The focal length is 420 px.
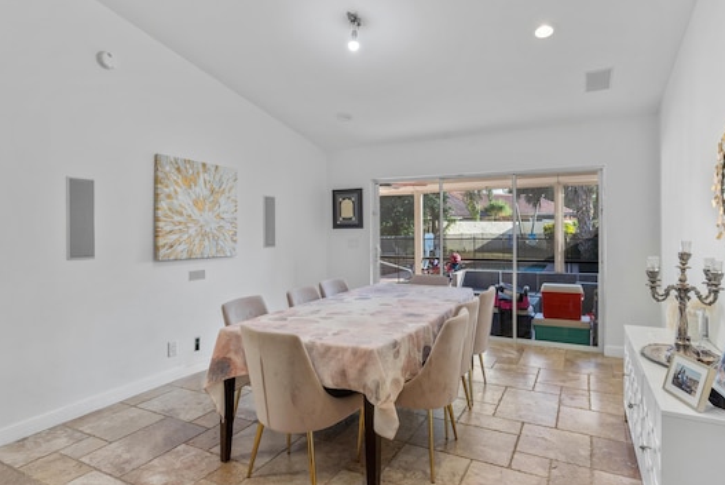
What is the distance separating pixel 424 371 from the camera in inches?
86.1

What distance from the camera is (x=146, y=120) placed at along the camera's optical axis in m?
3.56

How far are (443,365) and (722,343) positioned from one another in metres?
1.47

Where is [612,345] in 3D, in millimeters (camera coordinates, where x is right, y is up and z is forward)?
(2669, -1094, 4415)

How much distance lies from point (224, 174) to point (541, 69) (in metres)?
3.08

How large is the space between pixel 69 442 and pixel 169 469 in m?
0.84

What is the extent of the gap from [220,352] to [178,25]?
2687mm

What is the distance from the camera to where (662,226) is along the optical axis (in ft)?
12.9

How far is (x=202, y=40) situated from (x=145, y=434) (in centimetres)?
307

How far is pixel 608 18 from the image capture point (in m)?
2.83

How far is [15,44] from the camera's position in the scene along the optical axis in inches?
108

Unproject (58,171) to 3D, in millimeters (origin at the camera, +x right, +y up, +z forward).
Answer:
(-2106, 490, 2954)

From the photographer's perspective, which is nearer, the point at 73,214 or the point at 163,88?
the point at 73,214

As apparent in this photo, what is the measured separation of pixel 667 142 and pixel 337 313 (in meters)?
3.25

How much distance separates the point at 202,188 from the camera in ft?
13.1

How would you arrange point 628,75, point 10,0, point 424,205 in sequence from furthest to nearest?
point 424,205 > point 628,75 > point 10,0

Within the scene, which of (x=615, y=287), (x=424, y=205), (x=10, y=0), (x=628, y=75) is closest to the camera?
(x=10, y=0)

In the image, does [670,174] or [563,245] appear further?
[563,245]

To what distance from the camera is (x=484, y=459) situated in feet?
7.86

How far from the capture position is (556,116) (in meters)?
4.38

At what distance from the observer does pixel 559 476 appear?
2.22 m

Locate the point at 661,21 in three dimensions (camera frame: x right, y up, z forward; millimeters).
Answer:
(2032, 1501, 2831)

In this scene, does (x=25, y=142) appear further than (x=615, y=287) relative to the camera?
No
